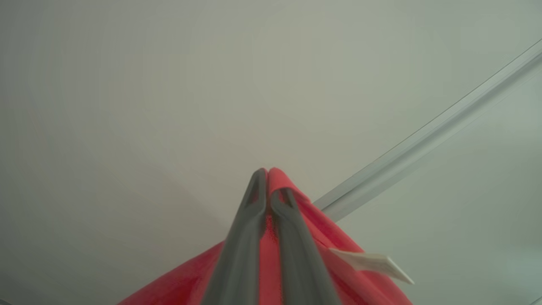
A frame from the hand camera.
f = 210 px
1. What's the camera's distance to the spot at 120,147?
A) 25 cm
B) 40 cm
C) 65 cm
D) 15 cm
A
2. What's the camera's distance to the spot at 193,148?
A) 7 cm
B) 14 cm
C) 27 cm
C
3. What's the camera's distance to the spot at 161,175?
A) 18 cm
B) 40 cm
C) 27 cm
D) 12 cm
C
4. What's the camera's distance to the spot at 369,51?
A) 28 cm
B) 14 cm
A
